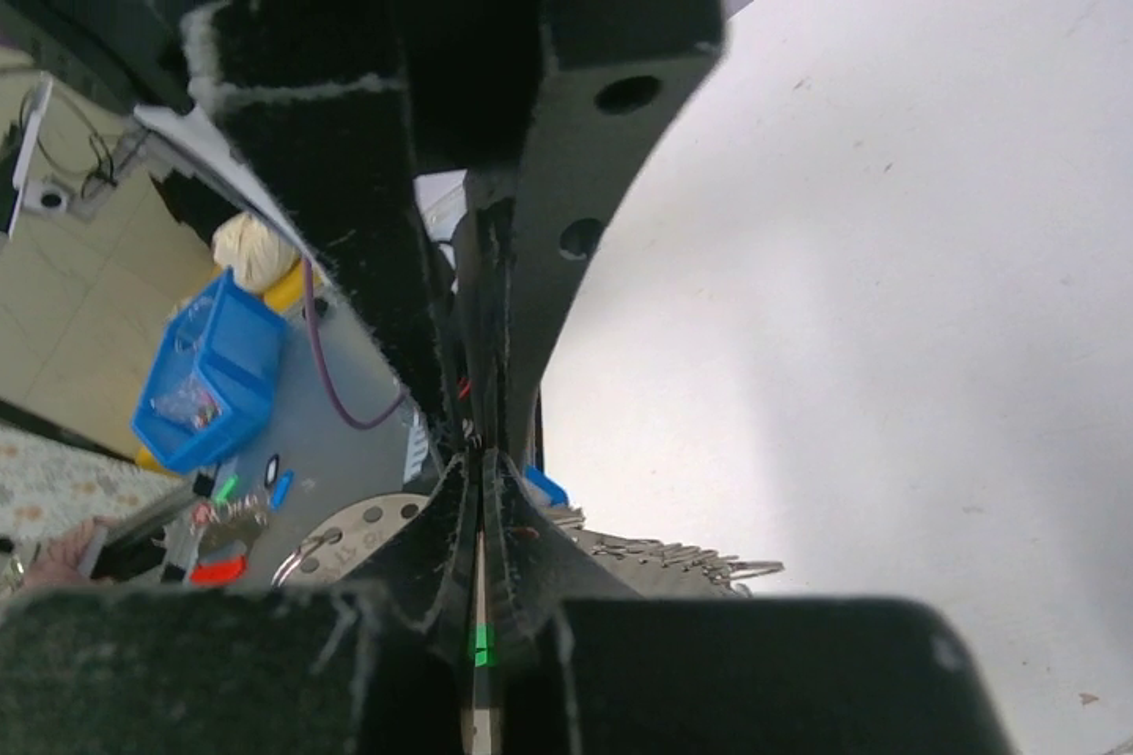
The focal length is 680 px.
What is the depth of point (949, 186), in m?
0.38
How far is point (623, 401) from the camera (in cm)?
46.5
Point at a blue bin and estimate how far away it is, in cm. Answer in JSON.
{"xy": [221, 346], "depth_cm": 85.3}
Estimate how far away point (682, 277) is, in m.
0.49
